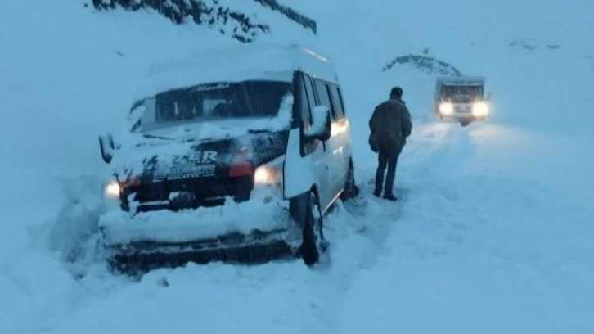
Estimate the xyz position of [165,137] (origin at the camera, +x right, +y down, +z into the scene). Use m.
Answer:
(-1.29, -0.29, 6.58)

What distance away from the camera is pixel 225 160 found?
597 cm

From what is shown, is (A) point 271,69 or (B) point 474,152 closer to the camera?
(A) point 271,69

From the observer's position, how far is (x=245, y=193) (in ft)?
19.3

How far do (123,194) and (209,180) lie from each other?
0.82 meters

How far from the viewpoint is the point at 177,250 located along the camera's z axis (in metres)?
5.87

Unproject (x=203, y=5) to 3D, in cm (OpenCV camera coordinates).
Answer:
(-294, -508, 2105)

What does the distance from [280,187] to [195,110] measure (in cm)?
160

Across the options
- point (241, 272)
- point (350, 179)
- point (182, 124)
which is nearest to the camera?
point (241, 272)

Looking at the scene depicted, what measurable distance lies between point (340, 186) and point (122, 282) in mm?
3793

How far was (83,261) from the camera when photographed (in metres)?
6.64

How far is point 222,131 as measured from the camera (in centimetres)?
641

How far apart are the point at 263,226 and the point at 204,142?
41.9 inches

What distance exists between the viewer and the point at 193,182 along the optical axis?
19.5 feet

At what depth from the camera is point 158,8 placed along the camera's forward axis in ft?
59.2

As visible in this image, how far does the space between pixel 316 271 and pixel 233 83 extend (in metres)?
2.23

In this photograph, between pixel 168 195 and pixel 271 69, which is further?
pixel 271 69

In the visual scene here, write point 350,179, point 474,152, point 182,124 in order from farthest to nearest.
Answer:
point 474,152
point 350,179
point 182,124

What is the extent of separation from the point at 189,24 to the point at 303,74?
12.8 meters

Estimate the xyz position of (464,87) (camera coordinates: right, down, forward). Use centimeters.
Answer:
(754, -360, 3019)

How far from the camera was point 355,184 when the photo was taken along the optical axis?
1127 centimetres

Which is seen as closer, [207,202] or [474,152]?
[207,202]

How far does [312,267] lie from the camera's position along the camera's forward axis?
6406mm
